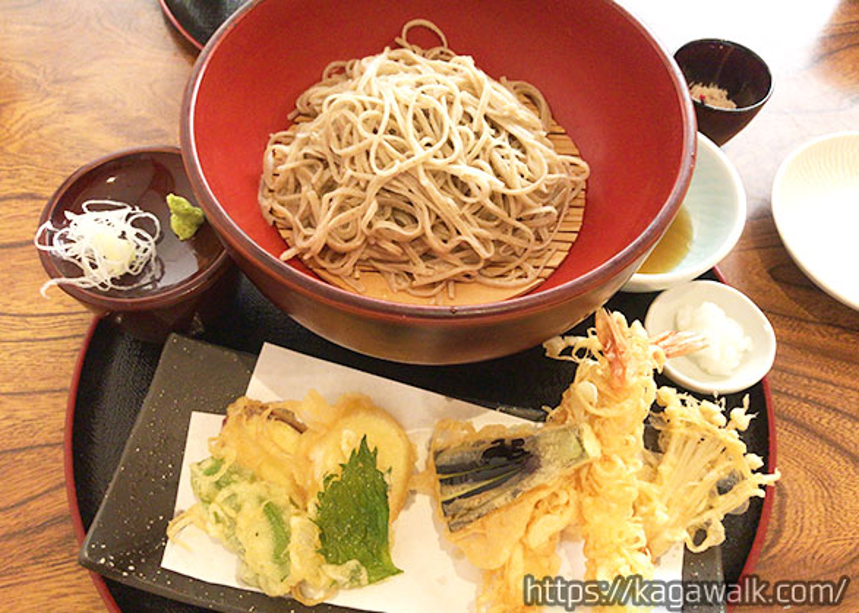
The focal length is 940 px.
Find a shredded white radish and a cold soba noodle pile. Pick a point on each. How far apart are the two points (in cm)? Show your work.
Shredded white radish: at (101, 245), depth ≈ 45.5 cm
Cold soba noodle pile: at (420, 174), depth ≈ 45.4 cm
Gap across the image ≈ 15.8 cm
Depth gap = 45.5 - 45.4 = 0.1 cm
Straight-line distance = √(gap across the image² + depth gap²) = √(15.8² + 0.1²) = 15.8 cm
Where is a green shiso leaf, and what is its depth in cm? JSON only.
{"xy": [356, 515], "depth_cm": 42.1}
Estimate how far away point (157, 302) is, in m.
0.452
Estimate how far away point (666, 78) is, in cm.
45.5
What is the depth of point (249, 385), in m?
0.463
